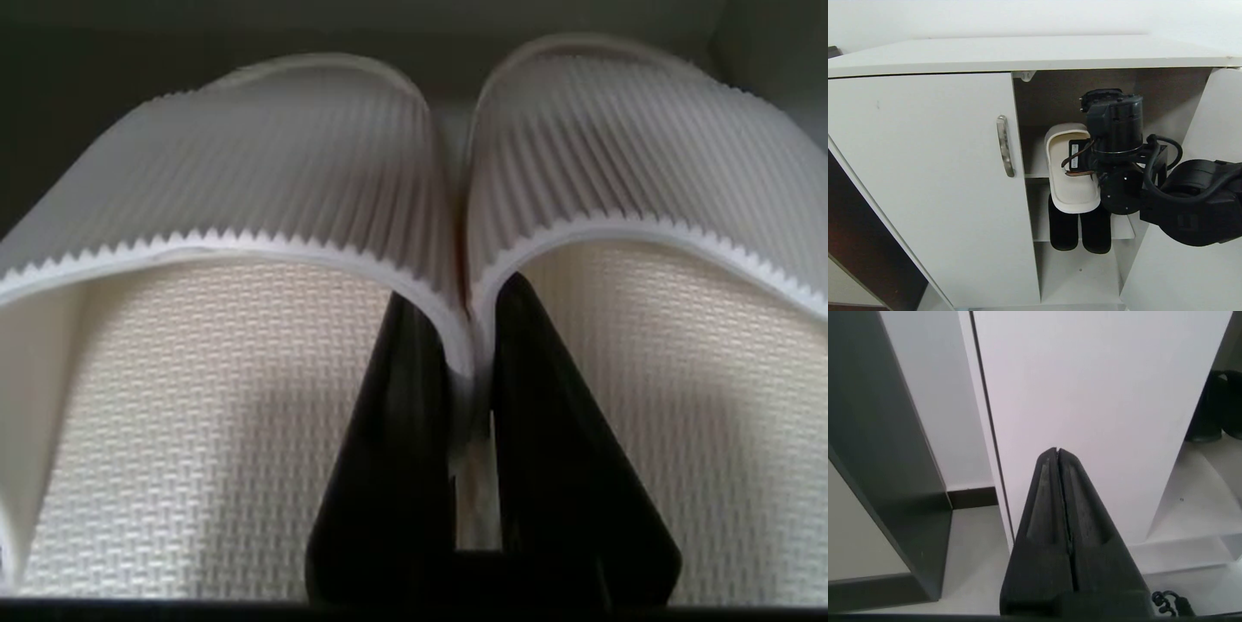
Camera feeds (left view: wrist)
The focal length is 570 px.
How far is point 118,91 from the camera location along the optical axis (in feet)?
0.874

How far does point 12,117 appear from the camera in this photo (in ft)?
0.856

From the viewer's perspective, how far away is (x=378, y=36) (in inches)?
9.75

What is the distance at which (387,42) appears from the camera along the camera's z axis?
9.80 inches

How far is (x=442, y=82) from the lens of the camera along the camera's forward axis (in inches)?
10.17

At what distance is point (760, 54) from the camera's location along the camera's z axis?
0.256m

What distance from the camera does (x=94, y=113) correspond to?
270 millimetres

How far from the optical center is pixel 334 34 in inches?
9.73
